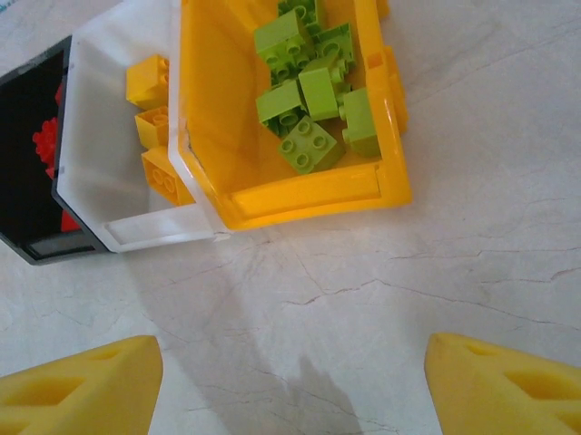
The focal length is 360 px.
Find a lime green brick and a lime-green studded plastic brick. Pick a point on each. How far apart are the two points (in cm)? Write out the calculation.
Lime green brick: pixel (281, 106), depth ≈ 23.5 cm
Lime-green studded plastic brick: pixel (310, 149), depth ≈ 23.4 cm
Gap across the image ≈ 3.4 cm
Depth gap = 23.5 - 23.4 = 0.1 cm
Distance = √(gap across the image² + depth gap²) = √(3.4² + 0.1²) = 3.4 cm
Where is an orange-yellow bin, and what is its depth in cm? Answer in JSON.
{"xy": [221, 109], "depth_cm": 23.8}
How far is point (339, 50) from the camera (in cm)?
24.2
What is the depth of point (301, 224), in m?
0.253
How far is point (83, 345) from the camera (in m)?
0.340
